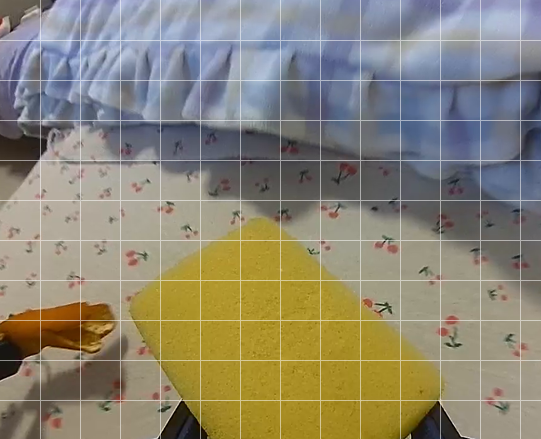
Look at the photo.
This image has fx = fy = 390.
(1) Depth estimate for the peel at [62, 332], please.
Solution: About 163 mm.
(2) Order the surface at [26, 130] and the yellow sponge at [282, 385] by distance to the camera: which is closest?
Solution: The yellow sponge at [282, 385].
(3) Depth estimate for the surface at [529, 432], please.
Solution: About 128 mm.
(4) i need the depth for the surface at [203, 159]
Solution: About 301 mm.
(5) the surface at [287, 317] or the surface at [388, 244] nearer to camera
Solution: The surface at [287, 317].
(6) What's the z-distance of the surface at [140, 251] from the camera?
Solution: About 245 mm.
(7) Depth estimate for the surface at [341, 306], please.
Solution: About 107 mm.
